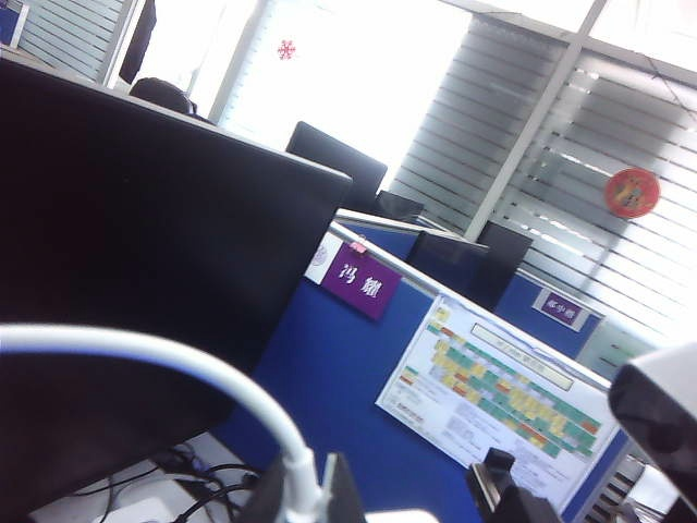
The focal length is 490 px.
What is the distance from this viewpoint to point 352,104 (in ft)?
7.373

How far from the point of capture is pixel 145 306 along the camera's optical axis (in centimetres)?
39.7

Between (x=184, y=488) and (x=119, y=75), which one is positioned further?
(x=119, y=75)

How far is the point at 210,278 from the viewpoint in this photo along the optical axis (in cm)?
44.7

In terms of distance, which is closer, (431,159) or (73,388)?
(73,388)

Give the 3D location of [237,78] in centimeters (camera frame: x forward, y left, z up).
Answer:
(252.5, 61.0, 93.6)

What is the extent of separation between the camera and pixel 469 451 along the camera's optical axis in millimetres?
719

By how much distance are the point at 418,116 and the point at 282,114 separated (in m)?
0.699

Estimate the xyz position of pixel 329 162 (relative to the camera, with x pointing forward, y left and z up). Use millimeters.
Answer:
(1353, 78, 274)

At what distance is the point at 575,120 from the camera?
1.829 metres

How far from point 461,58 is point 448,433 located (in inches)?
67.85

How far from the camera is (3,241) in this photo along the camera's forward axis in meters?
0.274

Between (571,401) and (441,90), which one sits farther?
(441,90)

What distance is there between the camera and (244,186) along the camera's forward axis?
1.351ft

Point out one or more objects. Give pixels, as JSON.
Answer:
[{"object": "charging cable", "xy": [197, 365]}]

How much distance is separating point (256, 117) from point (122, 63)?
97.7cm

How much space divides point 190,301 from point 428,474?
0.486 metres

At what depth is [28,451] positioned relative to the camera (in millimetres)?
381
